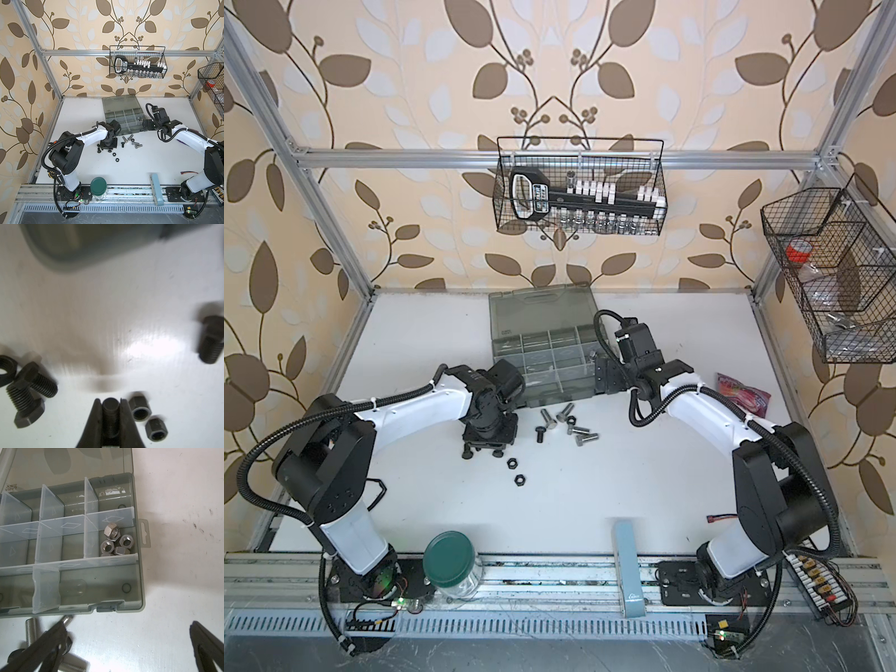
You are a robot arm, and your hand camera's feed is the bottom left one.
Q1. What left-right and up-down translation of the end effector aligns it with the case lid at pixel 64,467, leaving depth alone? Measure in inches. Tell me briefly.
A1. Translate 5.7 in to the left and 5.4 in up.

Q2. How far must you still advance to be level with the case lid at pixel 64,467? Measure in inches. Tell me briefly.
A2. 11.3 in forward.

